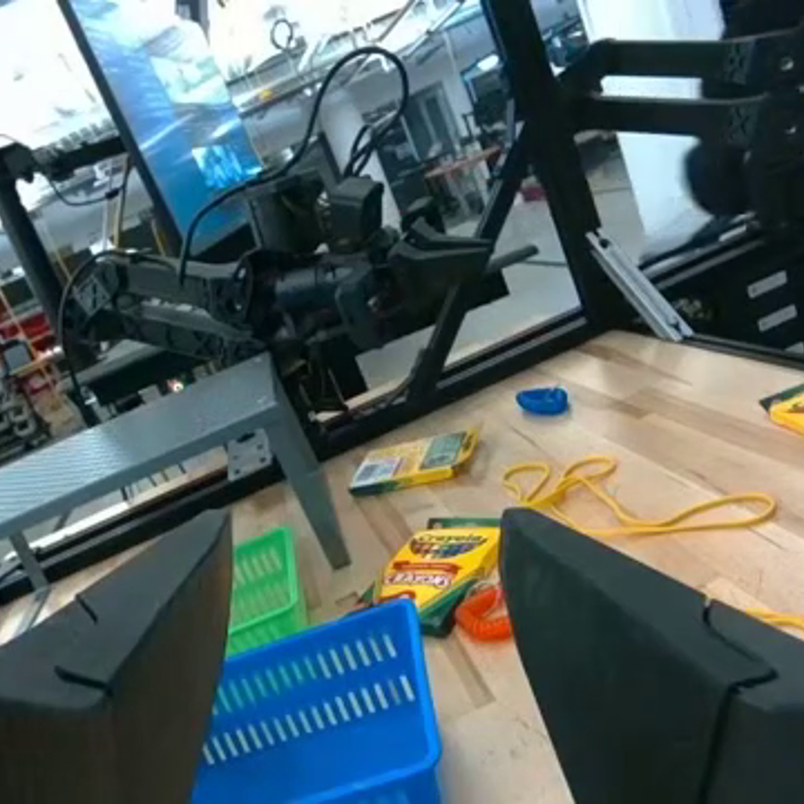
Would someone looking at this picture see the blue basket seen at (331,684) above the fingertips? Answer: no
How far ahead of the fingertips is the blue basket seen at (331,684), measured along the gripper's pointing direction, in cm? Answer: 20.0
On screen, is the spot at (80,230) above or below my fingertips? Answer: above
